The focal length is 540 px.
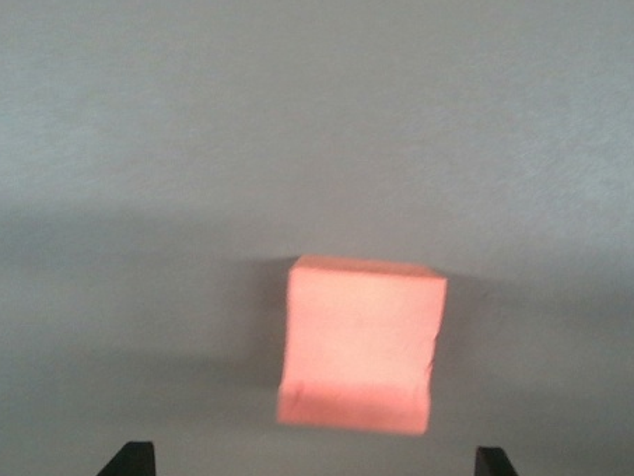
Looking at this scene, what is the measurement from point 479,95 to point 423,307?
11.1 cm

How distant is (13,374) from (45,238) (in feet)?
0.233

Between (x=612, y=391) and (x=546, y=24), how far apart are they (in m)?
0.179

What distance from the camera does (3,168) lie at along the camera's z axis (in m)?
0.268

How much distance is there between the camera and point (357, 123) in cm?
25.6

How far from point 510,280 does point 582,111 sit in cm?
8.6

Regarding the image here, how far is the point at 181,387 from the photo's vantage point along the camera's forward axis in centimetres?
26.9

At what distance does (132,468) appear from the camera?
0.135 metres

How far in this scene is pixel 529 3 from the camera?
0.248 meters

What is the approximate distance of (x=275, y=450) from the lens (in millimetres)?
268

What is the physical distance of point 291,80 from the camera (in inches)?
10.12

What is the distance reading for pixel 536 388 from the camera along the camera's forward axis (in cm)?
25.8

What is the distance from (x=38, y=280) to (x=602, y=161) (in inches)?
10.90

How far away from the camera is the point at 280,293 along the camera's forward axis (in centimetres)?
26.4

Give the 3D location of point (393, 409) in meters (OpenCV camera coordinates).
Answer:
(0.029, 0.066, 0.202)

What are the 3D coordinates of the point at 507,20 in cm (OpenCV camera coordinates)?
(8.7, -10.0, 24.9)

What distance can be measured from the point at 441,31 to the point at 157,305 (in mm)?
187

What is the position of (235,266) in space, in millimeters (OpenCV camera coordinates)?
(-39, 14, 264)
